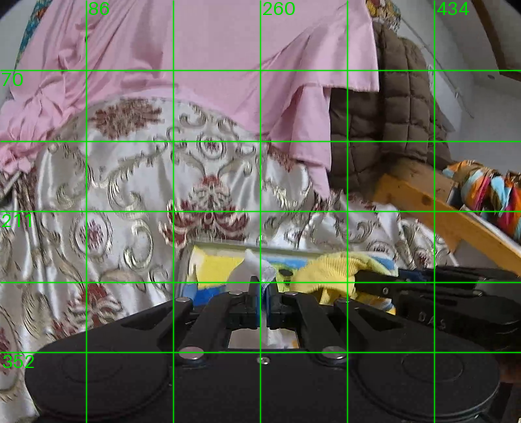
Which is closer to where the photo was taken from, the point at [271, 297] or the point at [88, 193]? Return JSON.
{"value": "point at [271, 297]"}
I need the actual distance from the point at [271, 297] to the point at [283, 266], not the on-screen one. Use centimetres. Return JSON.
{"value_cm": 29.4}
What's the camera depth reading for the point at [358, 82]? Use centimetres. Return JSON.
{"value_cm": 60.6}
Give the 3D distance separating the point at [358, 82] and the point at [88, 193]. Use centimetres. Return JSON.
{"value_cm": 73.9}
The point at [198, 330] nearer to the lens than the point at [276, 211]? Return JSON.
{"value": true}
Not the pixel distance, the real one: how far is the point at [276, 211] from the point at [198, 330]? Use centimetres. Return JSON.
{"value_cm": 42.8}
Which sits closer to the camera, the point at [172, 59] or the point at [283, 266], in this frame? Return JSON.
{"value": "point at [283, 266]"}
